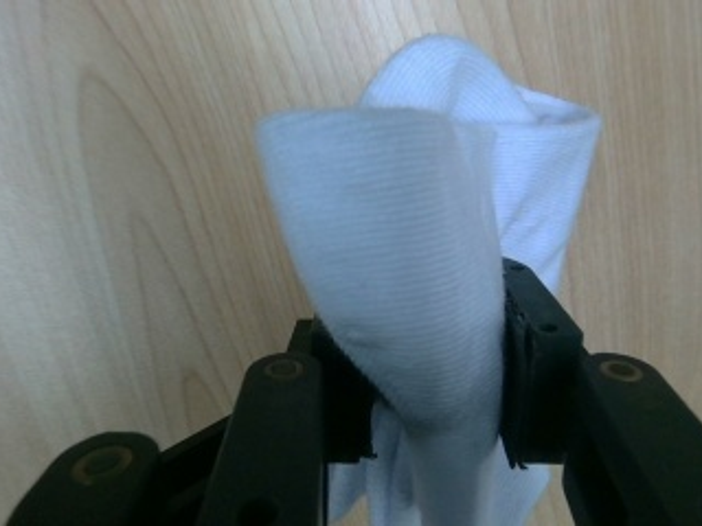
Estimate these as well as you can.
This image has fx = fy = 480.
Operator: Locate the white cloth and estimate the distance from the camera (meters).
Robot: <437, 239>, 0.07m
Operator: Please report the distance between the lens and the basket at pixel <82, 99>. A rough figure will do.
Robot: Can't see any basket.
